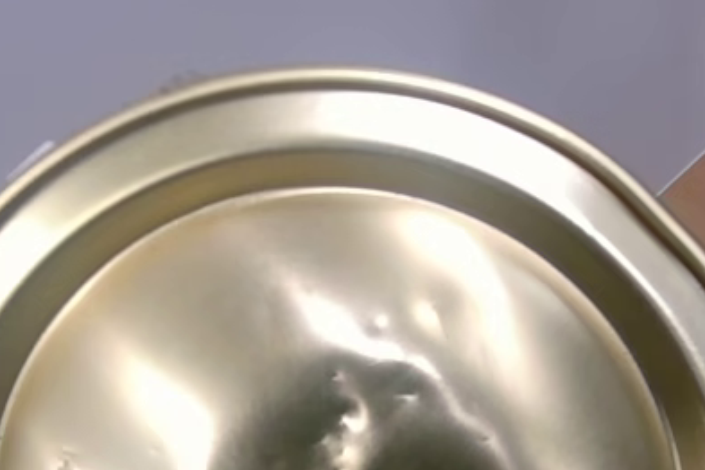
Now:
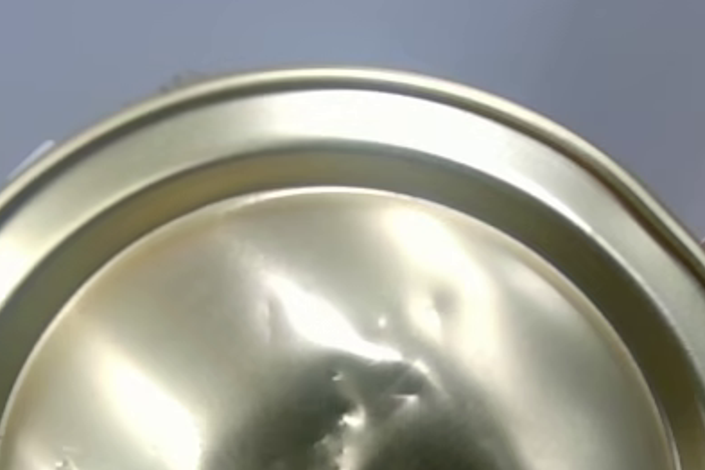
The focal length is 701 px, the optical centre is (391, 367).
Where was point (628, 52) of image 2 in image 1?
[558, 21]
